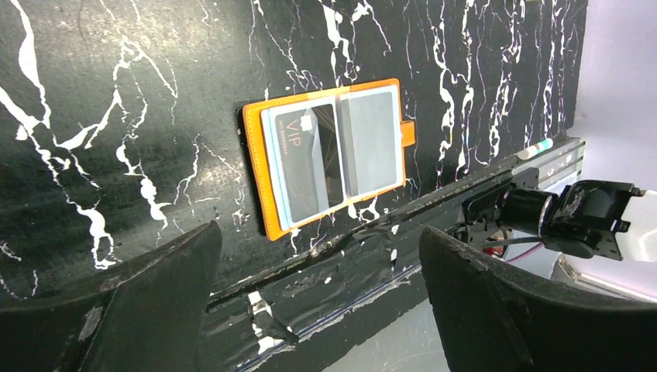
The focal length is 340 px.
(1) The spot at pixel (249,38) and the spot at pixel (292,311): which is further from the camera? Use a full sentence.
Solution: Of the two, the spot at pixel (249,38) and the spot at pixel (292,311), the farther is the spot at pixel (292,311).
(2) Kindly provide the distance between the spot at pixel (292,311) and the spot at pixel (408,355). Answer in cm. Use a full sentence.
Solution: The spot at pixel (292,311) and the spot at pixel (408,355) are 21.2 cm apart.
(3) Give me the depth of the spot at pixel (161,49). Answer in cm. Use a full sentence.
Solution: The scene depth at the spot at pixel (161,49) is 19.8 cm.
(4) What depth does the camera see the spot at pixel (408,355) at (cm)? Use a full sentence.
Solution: The scene depth at the spot at pixel (408,355) is 42.7 cm.
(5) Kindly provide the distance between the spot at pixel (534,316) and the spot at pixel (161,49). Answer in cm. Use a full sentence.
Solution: The real-world distance between the spot at pixel (534,316) and the spot at pixel (161,49) is approximately 22.0 cm.
